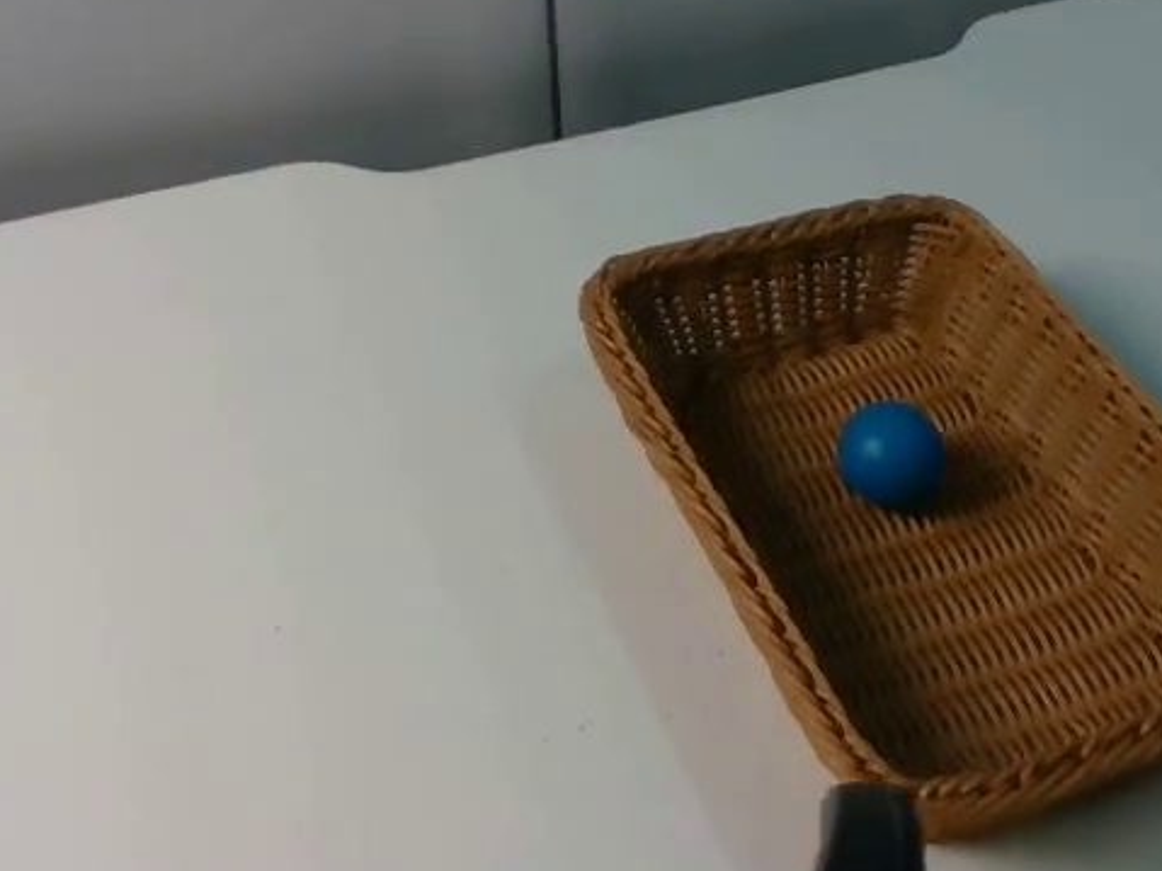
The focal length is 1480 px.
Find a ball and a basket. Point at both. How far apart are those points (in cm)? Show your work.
Ball: pixel (889, 442), depth ≈ 59.0 cm
Basket: pixel (1095, 612), depth ≈ 57.9 cm
Gap across the image ≈ 10.3 cm
Depth gap = 59.0 - 57.9 = 1.1 cm
Total distance = √(gap across the image² + depth gap²) = √(10.3² + 1.1²) = 10.4 cm
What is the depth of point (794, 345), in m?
0.678
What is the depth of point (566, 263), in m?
0.738
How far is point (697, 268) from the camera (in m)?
0.638
